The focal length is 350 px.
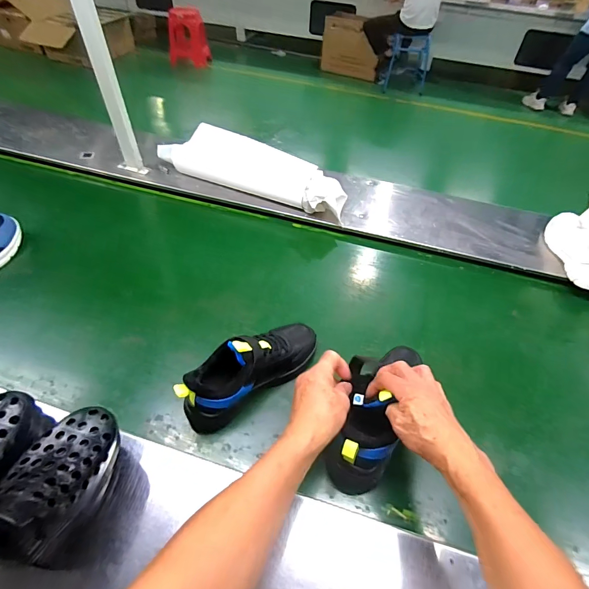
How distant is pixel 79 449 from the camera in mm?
382

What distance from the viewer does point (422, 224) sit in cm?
85.4

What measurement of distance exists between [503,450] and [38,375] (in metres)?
0.74

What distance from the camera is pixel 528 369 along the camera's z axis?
625 mm

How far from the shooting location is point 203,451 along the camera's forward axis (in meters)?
0.53

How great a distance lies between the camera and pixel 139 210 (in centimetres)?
92.0

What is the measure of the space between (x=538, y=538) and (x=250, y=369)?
359mm

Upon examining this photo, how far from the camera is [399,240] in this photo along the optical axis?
32.48 inches

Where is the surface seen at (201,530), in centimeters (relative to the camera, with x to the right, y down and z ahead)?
(-7.5, 19.0, 29.4)

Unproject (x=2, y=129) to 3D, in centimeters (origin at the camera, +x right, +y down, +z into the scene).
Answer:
(-79.8, -45.5, 97.2)

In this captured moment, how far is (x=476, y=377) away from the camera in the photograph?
0.62 meters

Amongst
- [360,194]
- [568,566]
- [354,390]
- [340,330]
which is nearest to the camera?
[568,566]

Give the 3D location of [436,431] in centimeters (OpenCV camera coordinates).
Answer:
(16.1, 15.4, 39.5)

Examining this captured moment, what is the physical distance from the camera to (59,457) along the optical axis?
0.37 meters

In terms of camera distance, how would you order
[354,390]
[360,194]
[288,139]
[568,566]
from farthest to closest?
[288,139] > [360,194] > [354,390] > [568,566]

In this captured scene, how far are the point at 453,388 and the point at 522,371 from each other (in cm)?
14.0

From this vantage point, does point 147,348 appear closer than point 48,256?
Yes

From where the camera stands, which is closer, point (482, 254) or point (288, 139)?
point (482, 254)

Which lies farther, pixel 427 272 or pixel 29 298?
pixel 427 272

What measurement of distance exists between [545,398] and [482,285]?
259 mm

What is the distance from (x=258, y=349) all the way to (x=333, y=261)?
334 mm

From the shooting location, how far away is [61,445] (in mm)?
384
